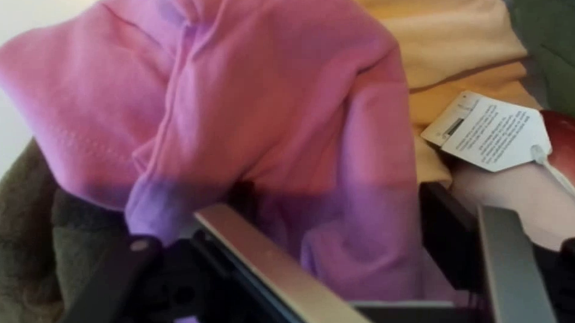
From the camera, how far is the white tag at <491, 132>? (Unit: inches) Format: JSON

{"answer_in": 7.6}

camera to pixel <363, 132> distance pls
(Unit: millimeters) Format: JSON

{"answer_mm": 129}

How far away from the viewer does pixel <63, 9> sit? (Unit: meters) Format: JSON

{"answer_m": 0.184}

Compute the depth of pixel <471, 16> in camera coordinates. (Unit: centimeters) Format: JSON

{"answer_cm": 20.6}

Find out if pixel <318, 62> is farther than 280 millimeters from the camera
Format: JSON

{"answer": false}

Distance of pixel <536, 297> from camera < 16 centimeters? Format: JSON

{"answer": true}

